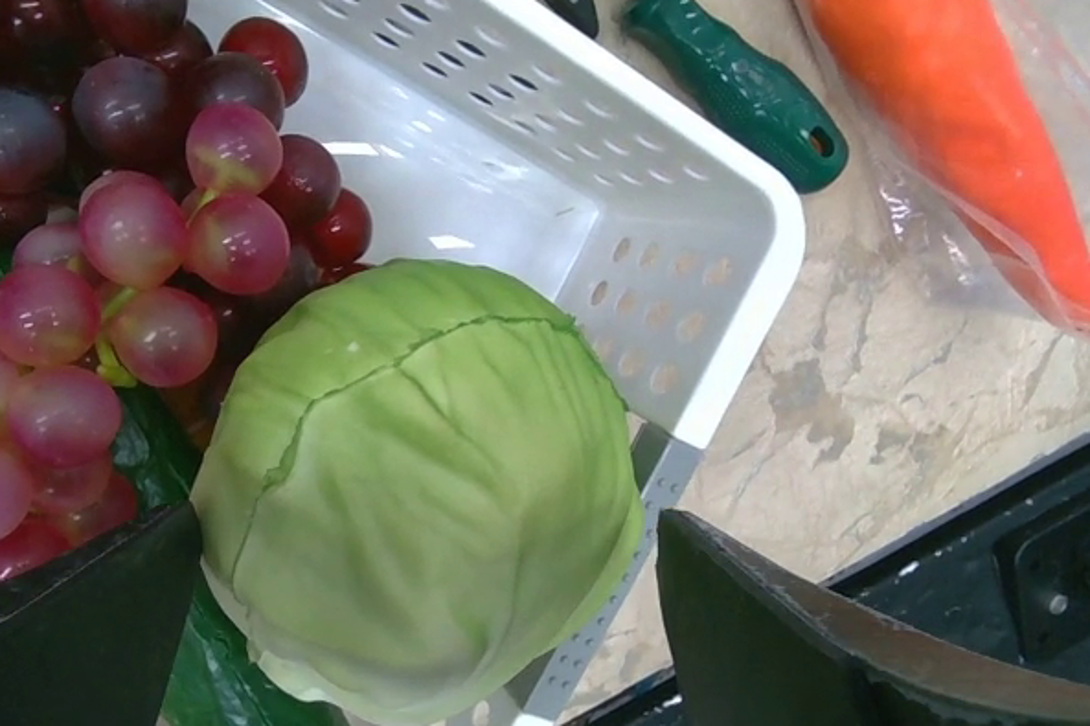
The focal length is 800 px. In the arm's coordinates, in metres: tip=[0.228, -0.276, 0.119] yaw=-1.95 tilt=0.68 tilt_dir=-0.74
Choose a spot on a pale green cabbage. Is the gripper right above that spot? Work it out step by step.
Pale green cabbage: pixel (420, 480)
Spot straight below the gripper: (425, 522)
Gap right in the image ≈ -0.004 m
Gap up in the image ≈ 0.013 m
Image right, in the arm's axes = (cos(yaw), sin(yaw)) = (cos(-1.95), sin(-1.95)) = (-0.370, -0.929)
Image up, in the arm's axes = (-sin(yaw), cos(yaw)) = (0.929, -0.370)
Move = gap right * image right + gap up * image up = -0.004 * (-0.370, -0.929) + 0.013 * (0.929, -0.370) = (0.014, -0.001) m
Goal = tip + move = (0.228, -0.276) + (0.014, -0.001) = (0.242, -0.277) m
Distance to move = sqrt(0.014^2 + (-0.001)^2) = 0.014 m
Lined up (within 0.02 m)? 0.014 < 0.02, so yes
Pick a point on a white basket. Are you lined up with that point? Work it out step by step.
White basket: pixel (596, 151)
Spot straight below the gripper: (425, 522)
Gap right in the image ≈ 0.058 m
Gap up in the image ≈ 0.073 m
Image right, in the arm's axes = (cos(yaw), sin(yaw)) = (cos(-1.95), sin(-1.95)) = (-0.370, -0.929)
Image up, in the arm's axes = (-sin(yaw), cos(yaw)) = (0.929, -0.370)
Move = gap right * image right + gap up * image up = 0.058 * (-0.370, -0.929) + 0.073 * (0.929, -0.370) = (0.046, -0.081) m
Goal = tip + move = (0.228, -0.276) + (0.046, -0.081) = (0.274, -0.357) m
Distance to move = sqrt(0.046^2 + (-0.081)^2) = 0.093 m
Lined up (within 0.02 m)? 0.093 >= 0.02, so no
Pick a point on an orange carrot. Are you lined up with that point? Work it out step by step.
Orange carrot: pixel (953, 102)
Spot straight below the gripper: (425, 522)
Gap right in the image ≈ 0.203 m
Gap up in the image ≈ 0.097 m
Image right, in the arm's axes = (cos(yaw), sin(yaw)) = (cos(-1.95), sin(-1.95)) = (-0.370, -0.929)
Image up, in the arm's axes = (-sin(yaw), cos(yaw)) = (0.929, -0.370)
Move = gap right * image right + gap up * image up = 0.203 * (-0.370, -0.929) + 0.097 * (0.929, -0.370) = (0.015, -0.224) m
Goal = tip + move = (0.228, -0.276) + (0.015, -0.224) = (0.243, -0.500) m
Distance to move = sqrt(0.015^2 + (-0.224)^2) = 0.225 m
Lined up (within 0.02 m)? 0.225 >= 0.02, so no
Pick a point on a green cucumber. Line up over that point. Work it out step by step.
Green cucumber: pixel (247, 721)
Spot straight below the gripper: (425, 522)
Gap right in the image ≈ -0.035 m
Gap up in the image ≈ -0.056 m
Image right, in the arm's axes = (cos(yaw), sin(yaw)) = (cos(-1.95), sin(-1.95)) = (-0.370, -0.929)
Image up, in the arm's axes = (-sin(yaw), cos(yaw)) = (0.929, -0.370)
Move = gap right * image right + gap up * image up = -0.035 * (-0.370, -0.929) + (-0.056) * (0.929, -0.370) = (-0.039, 0.053) m
Goal = tip + move = (0.228, -0.276) + (-0.039, 0.053) = (0.189, -0.223) m
Distance to move = sqrt((-0.039)^2 + 0.053^2) = 0.066 m
Lined up before the move (within 0.02 m)? 0.066 >= 0.02, so no
